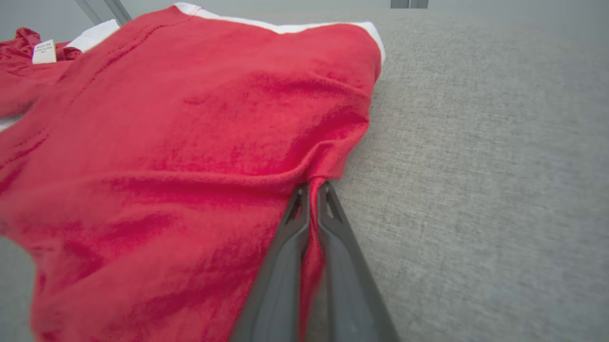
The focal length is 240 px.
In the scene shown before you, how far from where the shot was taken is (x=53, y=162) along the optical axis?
0.099m

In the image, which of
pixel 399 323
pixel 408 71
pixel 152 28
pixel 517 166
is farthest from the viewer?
pixel 408 71

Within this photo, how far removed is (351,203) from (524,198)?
7.0 cm

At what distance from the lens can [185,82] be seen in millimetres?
110

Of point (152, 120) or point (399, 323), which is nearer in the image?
point (399, 323)

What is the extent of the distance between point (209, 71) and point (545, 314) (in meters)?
0.161

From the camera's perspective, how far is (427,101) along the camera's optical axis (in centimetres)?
13.5

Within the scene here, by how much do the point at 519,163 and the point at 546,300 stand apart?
5.7cm

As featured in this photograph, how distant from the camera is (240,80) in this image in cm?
10.6

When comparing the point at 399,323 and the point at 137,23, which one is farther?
the point at 137,23

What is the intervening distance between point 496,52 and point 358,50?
121mm

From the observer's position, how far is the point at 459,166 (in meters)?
0.106

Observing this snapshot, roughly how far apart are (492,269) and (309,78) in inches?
3.92

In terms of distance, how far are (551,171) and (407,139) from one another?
0.061 meters

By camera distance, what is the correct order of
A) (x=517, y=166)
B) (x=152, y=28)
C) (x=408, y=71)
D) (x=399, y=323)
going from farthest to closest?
1. (x=408, y=71)
2. (x=152, y=28)
3. (x=517, y=166)
4. (x=399, y=323)

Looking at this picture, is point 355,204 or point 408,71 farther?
point 408,71

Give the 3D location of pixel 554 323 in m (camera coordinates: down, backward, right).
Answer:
(0.049, -0.069, 0.079)

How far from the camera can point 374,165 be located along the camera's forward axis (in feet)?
0.378

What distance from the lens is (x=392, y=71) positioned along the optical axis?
0.522ft

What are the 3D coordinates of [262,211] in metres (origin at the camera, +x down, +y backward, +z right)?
(0.016, -0.089, -0.016)

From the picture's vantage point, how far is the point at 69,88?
0.401ft

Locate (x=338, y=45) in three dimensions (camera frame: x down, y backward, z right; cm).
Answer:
(-5.8, -10.8, 1.6)

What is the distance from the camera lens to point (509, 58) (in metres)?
0.150
